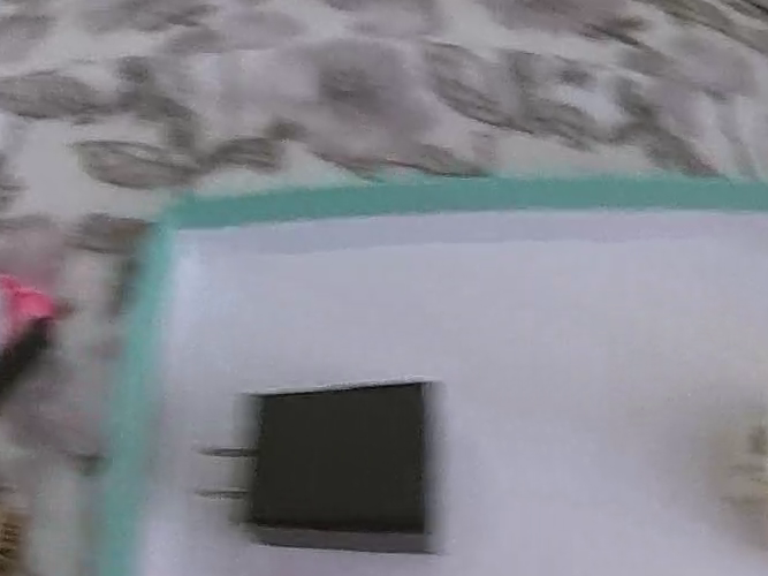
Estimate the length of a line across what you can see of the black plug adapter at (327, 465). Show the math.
Actual span ≈ 4.9 cm
Endpoints: (244, 465), (434, 467)
Span in pixels = √((434 - 244)² + (467 - 465)²) = 190 px
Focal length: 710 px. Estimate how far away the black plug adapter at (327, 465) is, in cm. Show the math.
Depth = focal length · actual span / span in pixels = 710 · 4.9 / 190 = 18.3 cm
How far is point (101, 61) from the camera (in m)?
0.293
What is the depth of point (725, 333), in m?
0.210
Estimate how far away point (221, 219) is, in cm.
22.9
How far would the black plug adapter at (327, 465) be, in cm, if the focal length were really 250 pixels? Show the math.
Depth = focal length · actual span / span in pixels = 250 · 4.9 / 190 = 6.4 cm
